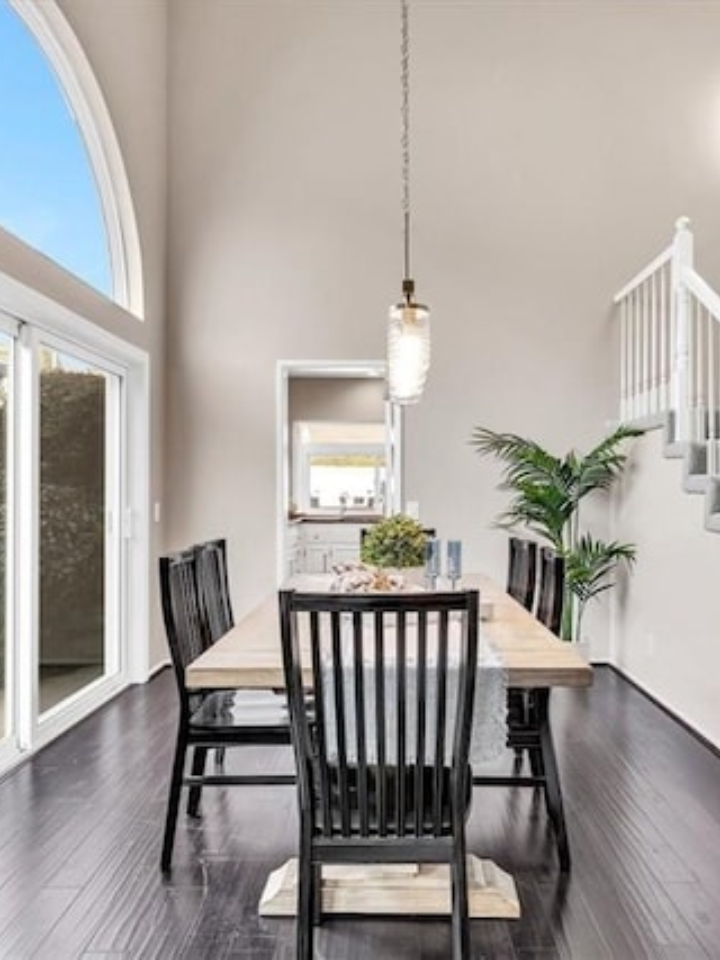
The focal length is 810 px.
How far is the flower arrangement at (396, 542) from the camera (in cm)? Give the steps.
Endpoints: (360, 538), (432, 537)
Physical span ≈ 26.8 cm
Apparent span = sqrt((432 - 360)^2 + (538 - 537)^2) = 72 px
Distance = focal length * physical span / apparent span = 810 * 26.8 / 72 = 301.5 cm
